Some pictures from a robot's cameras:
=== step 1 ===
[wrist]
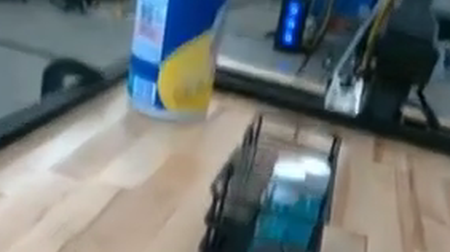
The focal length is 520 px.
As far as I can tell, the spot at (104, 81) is 66.7 cm from the camera.
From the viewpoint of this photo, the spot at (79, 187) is 46.7 cm away.
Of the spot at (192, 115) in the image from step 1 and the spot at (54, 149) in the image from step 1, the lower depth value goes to the spot at (54, 149) in the image from step 1.
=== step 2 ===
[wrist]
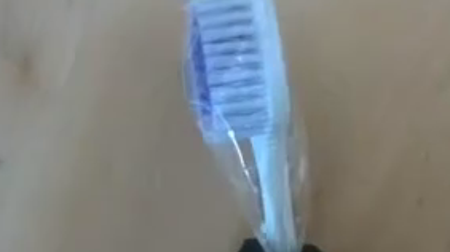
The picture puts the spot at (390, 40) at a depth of 8.1 cm.
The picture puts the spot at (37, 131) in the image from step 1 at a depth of 54.4 cm.
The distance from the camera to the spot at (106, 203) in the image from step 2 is 8.3 cm.
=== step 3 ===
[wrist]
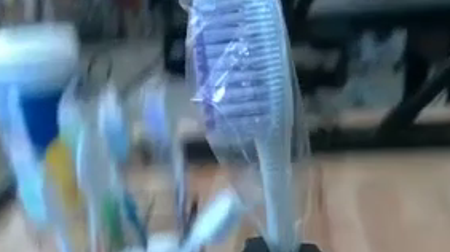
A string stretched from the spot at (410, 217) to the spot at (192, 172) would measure 27.1 cm.
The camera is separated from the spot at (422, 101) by 64.6 cm.
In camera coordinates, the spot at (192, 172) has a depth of 65.0 cm.
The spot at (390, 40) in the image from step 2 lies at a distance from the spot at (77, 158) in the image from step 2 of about 5.3 cm.
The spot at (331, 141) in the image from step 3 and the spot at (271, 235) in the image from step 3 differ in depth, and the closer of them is the spot at (271, 235) in the image from step 3.
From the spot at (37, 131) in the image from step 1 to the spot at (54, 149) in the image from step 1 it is 4.1 cm.
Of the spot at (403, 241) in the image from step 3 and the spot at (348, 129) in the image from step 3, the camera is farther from the spot at (348, 129) in the image from step 3.
